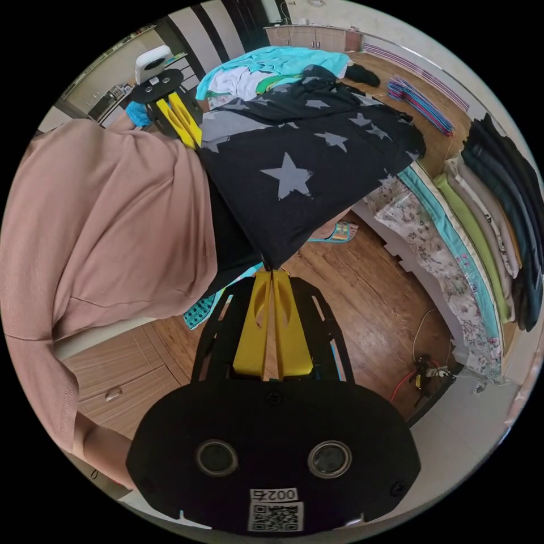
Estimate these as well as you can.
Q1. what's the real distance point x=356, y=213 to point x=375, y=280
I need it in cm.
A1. 42.5 cm

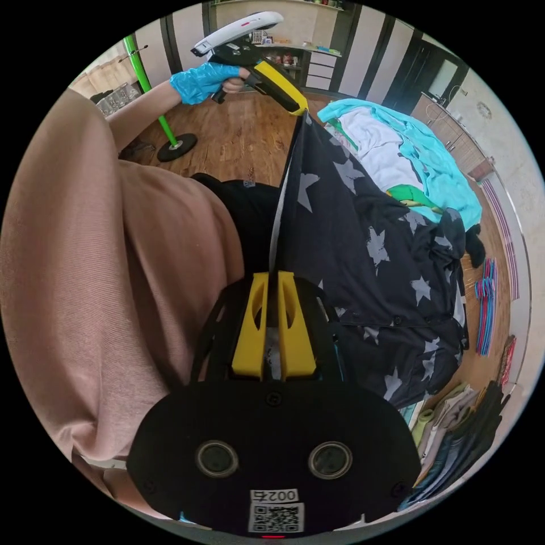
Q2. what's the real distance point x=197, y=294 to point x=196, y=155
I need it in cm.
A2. 169.8 cm

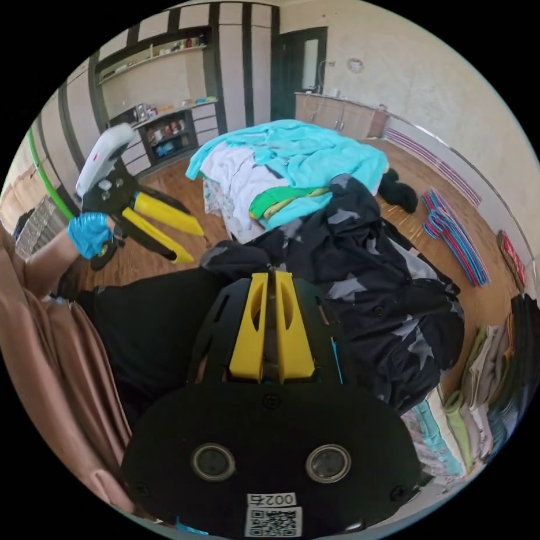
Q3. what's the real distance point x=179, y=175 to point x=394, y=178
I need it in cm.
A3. 257.0 cm

